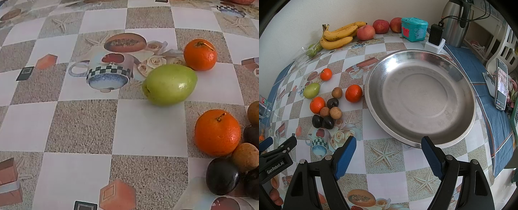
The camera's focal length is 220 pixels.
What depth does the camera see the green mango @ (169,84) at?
About 191 mm
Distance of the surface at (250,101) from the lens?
About 215 mm
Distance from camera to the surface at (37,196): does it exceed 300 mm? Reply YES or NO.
NO
